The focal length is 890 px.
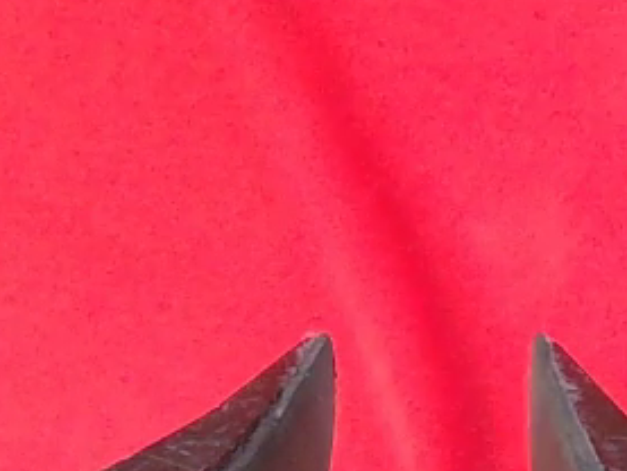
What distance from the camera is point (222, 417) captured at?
0.361ft

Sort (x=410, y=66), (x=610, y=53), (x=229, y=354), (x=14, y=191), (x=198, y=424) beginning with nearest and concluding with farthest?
(x=198, y=424) → (x=610, y=53) → (x=410, y=66) → (x=229, y=354) → (x=14, y=191)

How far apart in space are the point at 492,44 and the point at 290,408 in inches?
6.09

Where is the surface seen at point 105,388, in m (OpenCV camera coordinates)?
(-0.066, 0.050, 0.302)

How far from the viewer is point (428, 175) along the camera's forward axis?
0.252m

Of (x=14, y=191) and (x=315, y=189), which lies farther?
(x=14, y=191)

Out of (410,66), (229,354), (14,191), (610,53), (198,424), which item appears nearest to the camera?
(198,424)

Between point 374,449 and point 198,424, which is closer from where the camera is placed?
point 198,424

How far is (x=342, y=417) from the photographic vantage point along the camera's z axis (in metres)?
0.270

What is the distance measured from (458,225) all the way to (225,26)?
3.55 inches

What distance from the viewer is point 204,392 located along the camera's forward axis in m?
0.288

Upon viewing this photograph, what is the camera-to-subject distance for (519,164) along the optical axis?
242 mm

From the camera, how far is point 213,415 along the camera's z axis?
0.111 meters

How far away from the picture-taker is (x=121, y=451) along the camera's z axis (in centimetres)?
30.3

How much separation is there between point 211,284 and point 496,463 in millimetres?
102

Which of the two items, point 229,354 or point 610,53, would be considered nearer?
point 610,53

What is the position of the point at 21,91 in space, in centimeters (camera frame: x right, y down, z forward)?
(-9.0, -4.5, 29.8)

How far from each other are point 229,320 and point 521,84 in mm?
114

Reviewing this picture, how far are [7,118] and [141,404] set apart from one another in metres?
0.100

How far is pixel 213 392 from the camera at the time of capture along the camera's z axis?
287mm

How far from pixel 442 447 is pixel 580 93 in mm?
109

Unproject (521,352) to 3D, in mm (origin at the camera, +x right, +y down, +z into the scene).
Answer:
(59, 33, 248)

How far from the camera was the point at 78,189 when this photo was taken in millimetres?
295
